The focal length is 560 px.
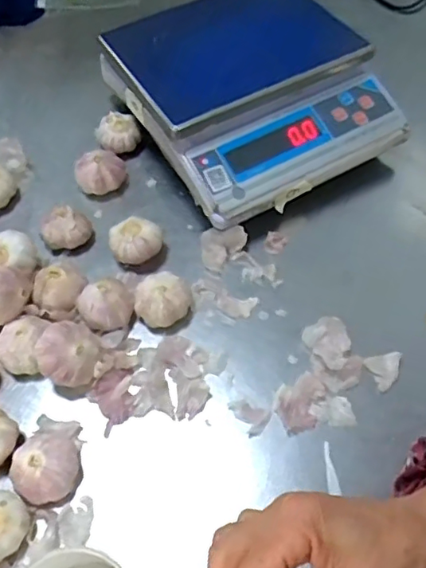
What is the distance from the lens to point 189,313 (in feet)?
1.971

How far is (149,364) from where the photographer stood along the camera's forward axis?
56.1cm

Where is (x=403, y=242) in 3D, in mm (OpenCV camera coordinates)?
(225, -49, 656)

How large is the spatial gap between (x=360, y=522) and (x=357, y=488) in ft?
0.674

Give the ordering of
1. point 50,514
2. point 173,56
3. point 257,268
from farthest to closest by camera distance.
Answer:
point 173,56 > point 257,268 > point 50,514

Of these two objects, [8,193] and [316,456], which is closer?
[316,456]

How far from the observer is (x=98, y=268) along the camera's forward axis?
63.3 cm

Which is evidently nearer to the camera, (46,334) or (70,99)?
(46,334)

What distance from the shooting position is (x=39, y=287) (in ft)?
1.941

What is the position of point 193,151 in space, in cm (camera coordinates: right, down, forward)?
(-2.2, -14.9, 62.3)

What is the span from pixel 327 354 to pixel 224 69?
1.592ft

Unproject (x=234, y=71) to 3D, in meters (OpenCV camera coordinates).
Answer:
(0.032, -0.319, 0.820)

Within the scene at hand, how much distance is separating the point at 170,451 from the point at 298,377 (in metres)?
0.144

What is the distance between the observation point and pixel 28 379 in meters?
0.562

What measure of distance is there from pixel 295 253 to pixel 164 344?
0.614ft

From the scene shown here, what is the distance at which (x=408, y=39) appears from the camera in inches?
44.02

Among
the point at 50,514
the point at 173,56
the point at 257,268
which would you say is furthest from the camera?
the point at 173,56

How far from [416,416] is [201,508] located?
0.218 m

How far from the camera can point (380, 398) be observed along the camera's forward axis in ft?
1.787

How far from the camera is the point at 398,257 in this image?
64.6cm

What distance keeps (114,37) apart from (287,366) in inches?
18.10

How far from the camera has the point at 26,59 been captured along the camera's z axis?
0.863m

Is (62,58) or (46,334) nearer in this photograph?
(46,334)
